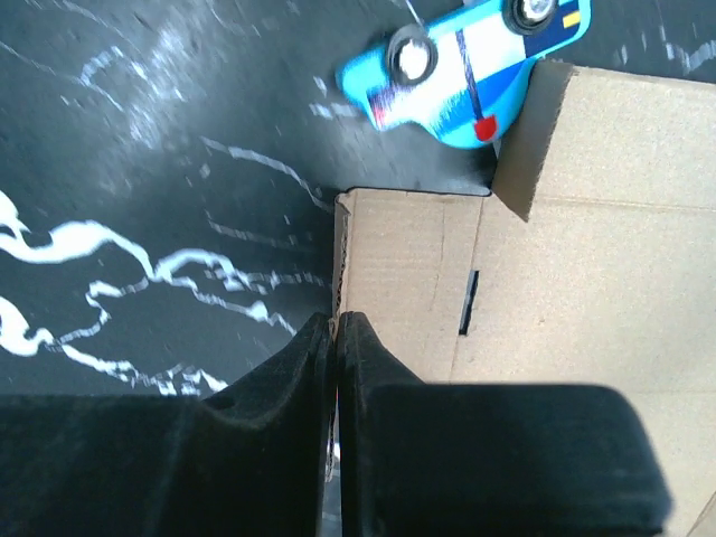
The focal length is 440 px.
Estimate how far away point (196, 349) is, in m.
0.178
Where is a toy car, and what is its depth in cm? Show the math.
Pixel: (453, 75)
Edge pixels: (367, 114), (581, 36)
Size in pixels = √((581 - 367)² + (114 - 36)²) = 228 px
Actual size ≈ 7.7 cm
Depth = focal length × actual size / size in pixels = 440 × 7.7 / 228 = 14.9 cm
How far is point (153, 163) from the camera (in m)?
0.150
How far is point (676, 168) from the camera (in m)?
0.169
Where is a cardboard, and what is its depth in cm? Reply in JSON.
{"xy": [590, 246], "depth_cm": 17.9}
